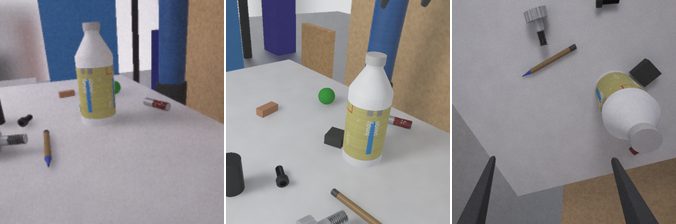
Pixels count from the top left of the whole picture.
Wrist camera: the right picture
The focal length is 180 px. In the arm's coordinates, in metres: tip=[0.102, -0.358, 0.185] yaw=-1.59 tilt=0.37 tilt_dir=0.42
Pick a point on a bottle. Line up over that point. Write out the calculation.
Bottle: at (628, 111)
Going straight down, the gripper lands at: (567, 72)
Error right in the image ≈ 0.076 m
Error up in the image ≈ -0.009 m
Image right, in the arm's axes = (cos(yaw), sin(yaw)) = (cos(-1.59), sin(-1.59)) = (-0.019, -1.000)
Image up, in the arm's axes = (-sin(yaw), cos(yaw)) = (1.000, -0.019)
Move = error right × image right + error up × image up = 0.076 × (-0.019, -1.000) + (-0.009) × (1.000, -0.019) = (-0.010, -0.076) m
Goal = tip + move = (0.102, -0.358) + (-0.010, -0.076) = (0.092, -0.434) m
Distance to move = √((-0.010)² + (-0.076)²) = 0.077 m
Lined up before moving (within 0.02 m)? 0.077 ≥ 0.02, so no
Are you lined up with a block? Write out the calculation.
Block: at (645, 72)
Going straight down, the gripper lands at: (567, 72)
Error right in the image ≈ 0.133 m
Error up in the image ≈ 0.011 m
Image right, in the arm's axes = (cos(yaw), sin(yaw)) = (cos(-1.59), sin(-1.59)) = (-0.019, -1.000)
Image up, in the arm's axes = (-sin(yaw), cos(yaw)) = (1.000, -0.019)
Move = error right × image right + error up × image up = 0.133 × (-0.019, -1.000) + 0.011 × (1.000, -0.019) = (0.008, -0.133) m
Goal = tip + move = (0.102, -0.358) + (0.008, -0.133) = (0.110, -0.491) m
Distance to move = √(0.008² + (-0.133)²) = 0.133 m
Lined up (within 0.02 m)? 0.133 ≥ 0.02, so no
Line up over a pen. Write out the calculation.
Pen: at (551, 59)
Going straight down, the gripper lands at: (567, 72)
Error right in the image ≈ -0.030 m
Error up in the image ≈ 0.022 m
Image right, in the arm's axes = (cos(yaw), sin(yaw)) = (cos(-1.59), sin(-1.59)) = (-0.019, -1.000)
Image up, in the arm's axes = (-sin(yaw), cos(yaw)) = (1.000, -0.019)
Move = error right × image right + error up × image up = -0.030 × (-0.019, -1.000) + 0.022 × (1.000, -0.019) = (0.023, 0.030) m
Goal = tip + move = (0.102, -0.358) + (0.023, 0.030) = (0.125, -0.328) m
Distance to move = √(0.023² + 0.030²) = 0.038 m
Lined up before moving (within 0.02 m)? 0.038 ≥ 0.02, so no
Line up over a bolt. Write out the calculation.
Bolt: at (538, 23)
Going straight down, the gripper lands at: (567, 72)
Error right in the image ≈ -0.054 m
Error up in the image ≈ 0.084 m
Image right, in the arm's axes = (cos(yaw), sin(yaw)) = (cos(-1.59), sin(-1.59)) = (-0.019, -1.000)
Image up, in the arm's axes = (-sin(yaw), cos(yaw)) = (1.000, -0.019)
Move = error right × image right + error up × image up = -0.054 × (-0.019, -1.000) + 0.084 × (1.000, -0.019) = (0.085, 0.052) m
Goal = tip + move = (0.102, -0.358) + (0.085, 0.052) = (0.187, -0.306) m
Distance to move = √(0.085² + 0.052²) = 0.100 m
Lined up before moving (within 0.02 m)? 0.100 ≥ 0.02, so no
